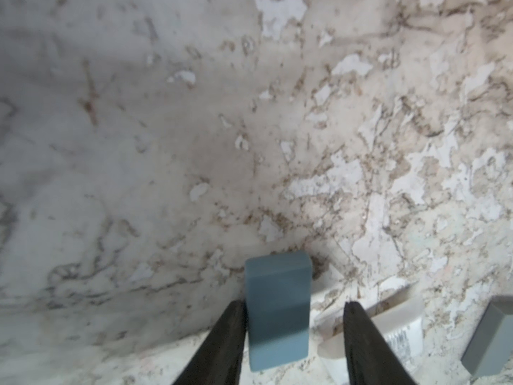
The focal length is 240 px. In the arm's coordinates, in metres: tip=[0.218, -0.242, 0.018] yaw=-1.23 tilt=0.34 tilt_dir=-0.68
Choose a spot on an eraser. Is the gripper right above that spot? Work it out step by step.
Eraser: at (277, 312)
Where the gripper would land: (293, 310)
Offset right in the picture: about -0.006 m
Offset up in the picture: about 0.003 m
Picture right, in the arm's axes = (cos(yaw), sin(yaw)) = (cos(-1.23), sin(-1.23)) = (0.334, -0.942)
Picture up, in the arm's axes = (-sin(yaw), cos(yaw)) = (0.942, 0.334)
Move = offset right * picture right + offset up * picture up = -0.006 * (0.334, -0.942) + 0.003 * (0.942, 0.334) = (0.001, 0.007) m
Target = tip + move = (0.218, -0.242) + (0.001, 0.007) = (0.219, -0.235) m
Distance to move = sqrt(0.001^2 + 0.007^2) = 0.007 m
Lined up (within 0.02 m)? 0.007 < 0.02, so yes
